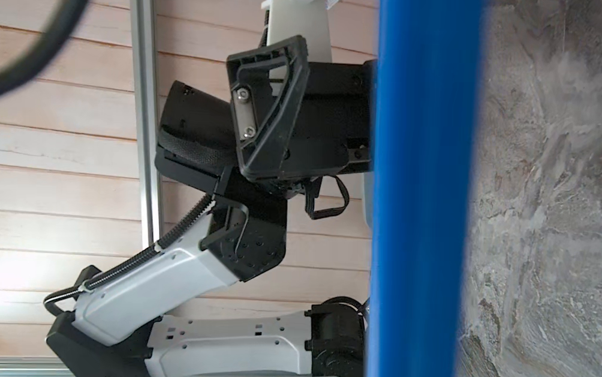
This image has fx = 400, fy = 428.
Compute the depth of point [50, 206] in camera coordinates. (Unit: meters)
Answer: 0.796
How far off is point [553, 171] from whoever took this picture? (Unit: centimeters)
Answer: 27.4
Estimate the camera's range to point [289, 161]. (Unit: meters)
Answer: 0.257
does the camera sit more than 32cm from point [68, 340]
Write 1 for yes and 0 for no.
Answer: 1
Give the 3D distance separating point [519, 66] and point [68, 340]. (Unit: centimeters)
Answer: 50.1
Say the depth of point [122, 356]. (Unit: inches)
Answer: 18.6
